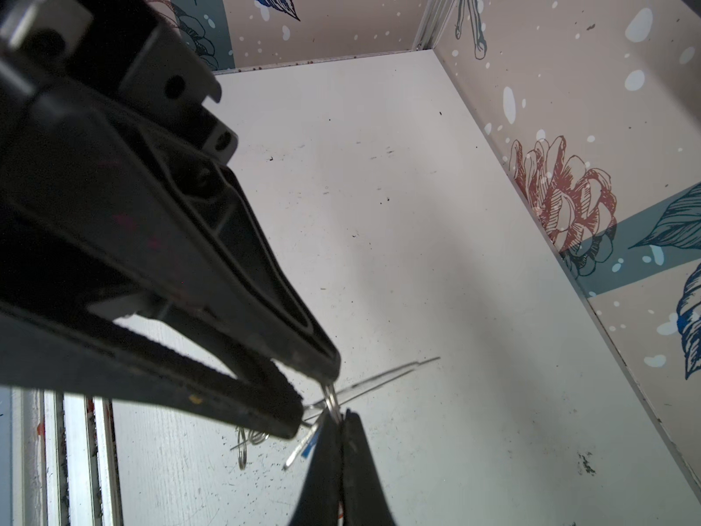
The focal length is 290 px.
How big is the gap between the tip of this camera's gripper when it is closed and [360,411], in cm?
33.2

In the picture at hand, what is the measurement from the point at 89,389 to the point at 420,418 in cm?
41.5

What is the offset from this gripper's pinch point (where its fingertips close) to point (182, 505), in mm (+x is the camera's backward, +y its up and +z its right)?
(-236, -207, -186)

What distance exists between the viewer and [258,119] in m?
0.529

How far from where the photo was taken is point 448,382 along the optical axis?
17.00 inches

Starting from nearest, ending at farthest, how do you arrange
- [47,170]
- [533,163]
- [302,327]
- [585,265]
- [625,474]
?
[47,170], [302,327], [625,474], [585,265], [533,163]

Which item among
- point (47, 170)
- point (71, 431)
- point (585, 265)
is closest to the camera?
point (47, 170)

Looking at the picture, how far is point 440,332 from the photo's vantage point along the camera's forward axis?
456mm

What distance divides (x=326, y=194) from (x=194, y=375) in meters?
0.450

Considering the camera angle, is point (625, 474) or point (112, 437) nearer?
point (112, 437)

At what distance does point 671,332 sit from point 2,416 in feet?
2.908

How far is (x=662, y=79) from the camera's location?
396mm

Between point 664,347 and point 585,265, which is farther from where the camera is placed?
point 585,265

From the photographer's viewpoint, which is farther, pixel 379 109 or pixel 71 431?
pixel 379 109

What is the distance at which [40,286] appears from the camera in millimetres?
64

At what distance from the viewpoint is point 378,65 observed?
0.635 meters

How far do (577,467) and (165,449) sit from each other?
0.543 m

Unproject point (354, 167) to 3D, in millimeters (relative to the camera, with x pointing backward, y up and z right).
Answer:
(-532, 161, 7)

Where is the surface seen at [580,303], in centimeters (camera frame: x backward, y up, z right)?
(-52.1, -6.4, 39.5)

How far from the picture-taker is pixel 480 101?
0.650 metres

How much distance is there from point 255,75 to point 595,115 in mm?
590

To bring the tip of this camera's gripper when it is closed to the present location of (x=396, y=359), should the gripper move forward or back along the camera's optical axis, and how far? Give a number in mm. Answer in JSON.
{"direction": "forward", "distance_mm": 334}

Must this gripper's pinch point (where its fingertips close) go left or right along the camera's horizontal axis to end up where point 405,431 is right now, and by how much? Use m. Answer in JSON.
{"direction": "right", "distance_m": 0.076}

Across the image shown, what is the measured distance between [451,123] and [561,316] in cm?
39.6

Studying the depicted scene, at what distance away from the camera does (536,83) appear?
0.537 metres

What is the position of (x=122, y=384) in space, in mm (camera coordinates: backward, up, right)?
(-65, -25, -51)

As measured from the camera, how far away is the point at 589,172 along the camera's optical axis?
0.499m
